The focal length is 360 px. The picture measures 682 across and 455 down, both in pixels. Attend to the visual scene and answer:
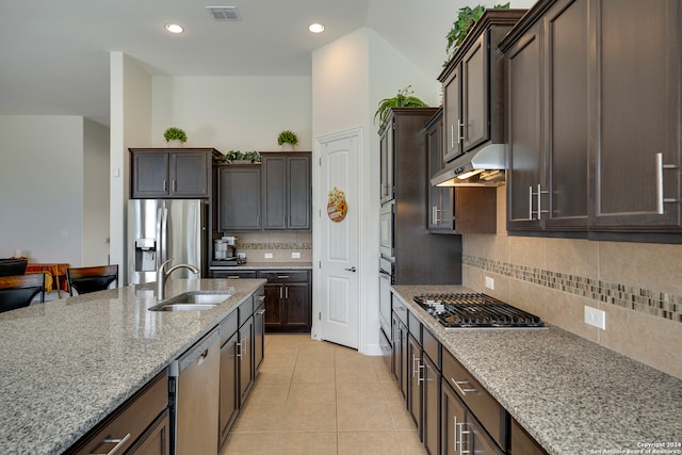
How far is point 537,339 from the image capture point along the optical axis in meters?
1.63

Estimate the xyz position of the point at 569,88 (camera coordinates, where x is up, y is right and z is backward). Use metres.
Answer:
(0.48, 0.80, -1.26)

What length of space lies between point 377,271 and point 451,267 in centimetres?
98

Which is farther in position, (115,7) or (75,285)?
(115,7)

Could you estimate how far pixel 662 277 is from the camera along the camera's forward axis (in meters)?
1.26

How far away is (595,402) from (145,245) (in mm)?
4607

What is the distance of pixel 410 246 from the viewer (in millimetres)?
3178

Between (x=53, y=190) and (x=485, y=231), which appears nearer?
(x=485, y=231)

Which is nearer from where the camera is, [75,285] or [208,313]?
[208,313]

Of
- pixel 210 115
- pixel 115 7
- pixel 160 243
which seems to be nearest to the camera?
pixel 115 7

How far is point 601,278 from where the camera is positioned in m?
1.54

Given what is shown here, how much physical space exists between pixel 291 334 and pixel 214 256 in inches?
58.0

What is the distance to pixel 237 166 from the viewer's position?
501cm

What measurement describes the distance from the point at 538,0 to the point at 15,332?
2.60m

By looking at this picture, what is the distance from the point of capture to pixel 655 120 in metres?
0.90

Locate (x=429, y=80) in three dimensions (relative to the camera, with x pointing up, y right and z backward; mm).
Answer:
(1665, 1007, -4094)

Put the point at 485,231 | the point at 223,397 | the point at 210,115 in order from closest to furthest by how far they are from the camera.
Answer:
the point at 223,397, the point at 485,231, the point at 210,115

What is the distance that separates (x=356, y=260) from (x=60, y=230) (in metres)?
6.61

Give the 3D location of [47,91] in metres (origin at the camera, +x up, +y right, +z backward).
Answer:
(2.21, -4.75, -5.85)

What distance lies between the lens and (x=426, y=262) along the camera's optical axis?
3.18 metres

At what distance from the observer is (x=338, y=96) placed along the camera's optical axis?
429cm

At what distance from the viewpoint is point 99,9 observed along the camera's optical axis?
12.2ft

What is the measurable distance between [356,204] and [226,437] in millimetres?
2547
